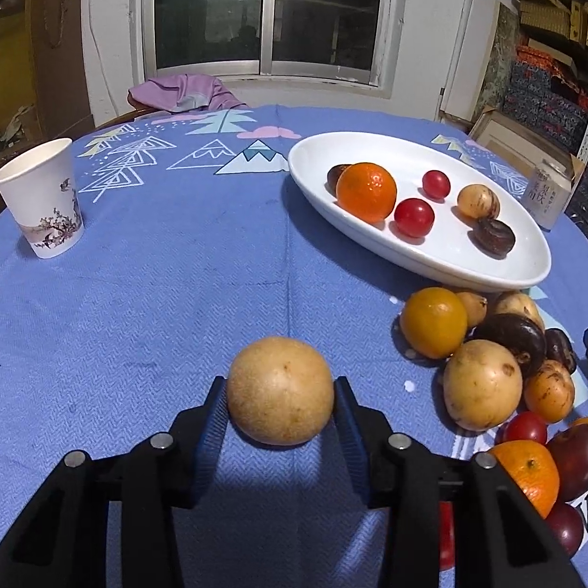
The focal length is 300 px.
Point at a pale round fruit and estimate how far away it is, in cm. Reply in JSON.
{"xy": [279, 380], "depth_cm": 10.4}
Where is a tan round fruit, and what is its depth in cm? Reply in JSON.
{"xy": [481, 380], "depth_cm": 10.9}
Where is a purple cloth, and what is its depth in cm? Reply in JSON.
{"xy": [180, 92], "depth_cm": 78.4}
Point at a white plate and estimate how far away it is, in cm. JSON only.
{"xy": [435, 260], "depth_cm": 14.6}
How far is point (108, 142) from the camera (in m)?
0.360
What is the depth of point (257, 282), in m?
0.181
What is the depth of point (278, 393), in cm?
10.3
